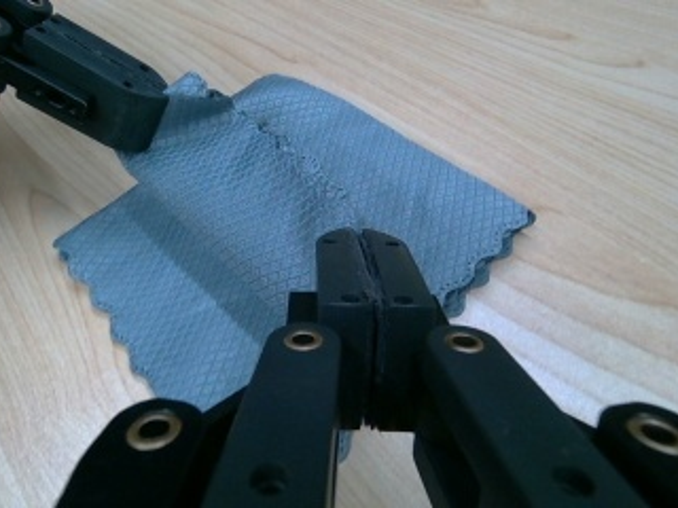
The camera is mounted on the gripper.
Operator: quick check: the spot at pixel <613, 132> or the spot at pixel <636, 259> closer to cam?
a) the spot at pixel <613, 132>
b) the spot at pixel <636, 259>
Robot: b)
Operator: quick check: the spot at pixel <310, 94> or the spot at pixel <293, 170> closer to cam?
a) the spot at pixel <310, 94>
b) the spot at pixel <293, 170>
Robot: b)
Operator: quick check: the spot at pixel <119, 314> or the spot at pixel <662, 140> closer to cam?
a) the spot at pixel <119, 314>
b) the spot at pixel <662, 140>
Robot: a)
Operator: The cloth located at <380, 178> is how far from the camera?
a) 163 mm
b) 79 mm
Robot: a)
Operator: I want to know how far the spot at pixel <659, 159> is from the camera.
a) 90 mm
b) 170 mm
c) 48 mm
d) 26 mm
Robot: b)
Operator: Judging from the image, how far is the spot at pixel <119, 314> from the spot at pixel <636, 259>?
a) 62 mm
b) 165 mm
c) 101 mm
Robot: b)
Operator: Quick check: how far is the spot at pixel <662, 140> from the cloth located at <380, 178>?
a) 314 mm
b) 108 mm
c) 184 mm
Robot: b)
